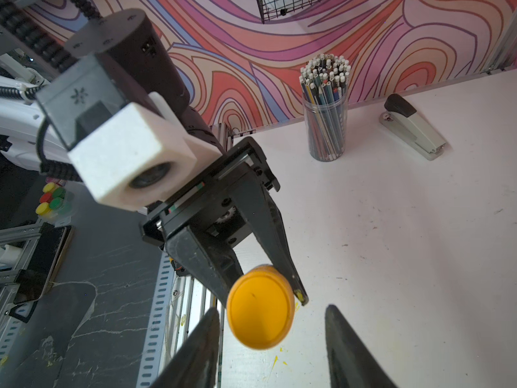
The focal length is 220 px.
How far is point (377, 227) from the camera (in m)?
0.41
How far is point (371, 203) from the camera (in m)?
0.43
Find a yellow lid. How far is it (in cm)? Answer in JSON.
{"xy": [261, 300], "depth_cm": 10.6}
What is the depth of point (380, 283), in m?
0.36
